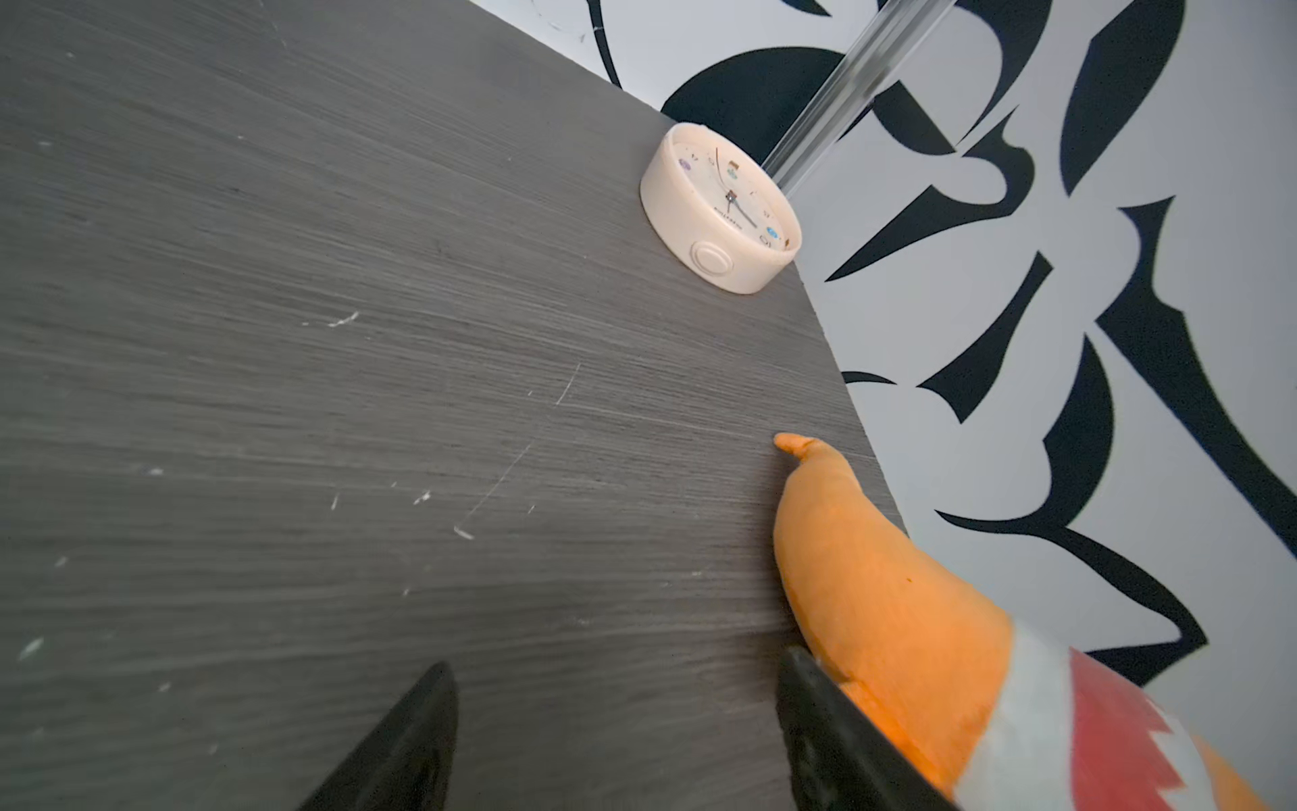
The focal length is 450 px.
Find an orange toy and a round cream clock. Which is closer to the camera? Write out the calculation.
Orange toy: at (1010, 719), depth ≈ 13.4 cm
Round cream clock: at (718, 209), depth ≈ 30.2 cm
Comparison: 13.4 < 30.2
Closer: orange toy
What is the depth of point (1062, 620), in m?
0.283
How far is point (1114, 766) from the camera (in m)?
0.125
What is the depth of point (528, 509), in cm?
16.7
